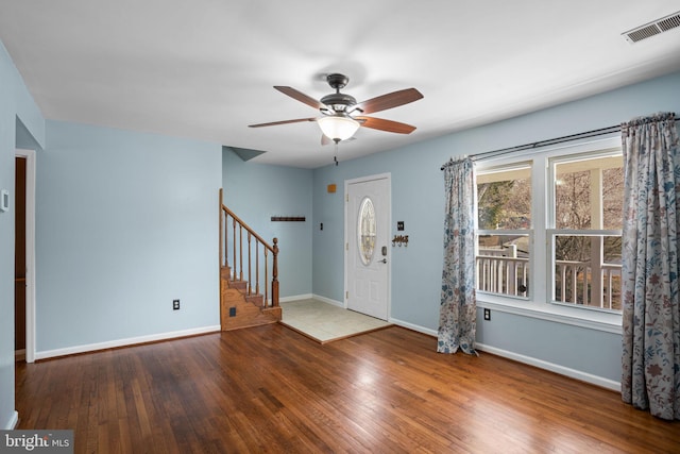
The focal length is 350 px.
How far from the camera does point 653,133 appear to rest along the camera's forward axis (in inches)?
103

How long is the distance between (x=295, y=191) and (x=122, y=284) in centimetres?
328

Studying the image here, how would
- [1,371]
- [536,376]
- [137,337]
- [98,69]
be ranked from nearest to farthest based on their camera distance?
[1,371], [98,69], [536,376], [137,337]

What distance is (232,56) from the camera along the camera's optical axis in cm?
232

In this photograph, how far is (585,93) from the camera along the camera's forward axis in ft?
9.61

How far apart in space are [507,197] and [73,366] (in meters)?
4.77

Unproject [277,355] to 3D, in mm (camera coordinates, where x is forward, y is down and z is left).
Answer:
(3766, 1377, 666)

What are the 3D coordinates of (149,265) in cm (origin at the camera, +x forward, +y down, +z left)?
(416, 45, 226)

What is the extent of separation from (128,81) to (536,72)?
3059mm

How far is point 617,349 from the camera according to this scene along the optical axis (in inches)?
113

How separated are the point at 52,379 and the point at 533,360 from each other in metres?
4.48

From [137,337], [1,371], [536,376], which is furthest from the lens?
[137,337]

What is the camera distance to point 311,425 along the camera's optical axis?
2.43 metres

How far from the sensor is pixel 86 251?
3834 mm

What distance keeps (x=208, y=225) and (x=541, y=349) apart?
400 cm

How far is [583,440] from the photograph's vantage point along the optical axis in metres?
2.25

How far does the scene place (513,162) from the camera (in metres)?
3.63

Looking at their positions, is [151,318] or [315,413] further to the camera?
[151,318]

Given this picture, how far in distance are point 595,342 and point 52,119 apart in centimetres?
562

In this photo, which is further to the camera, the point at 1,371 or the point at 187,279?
the point at 187,279

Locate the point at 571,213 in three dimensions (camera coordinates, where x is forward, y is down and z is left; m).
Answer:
(3.32, -0.13, -2.18)

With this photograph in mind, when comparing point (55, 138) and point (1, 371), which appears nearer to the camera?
point (1, 371)

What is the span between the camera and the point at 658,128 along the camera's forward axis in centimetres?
260
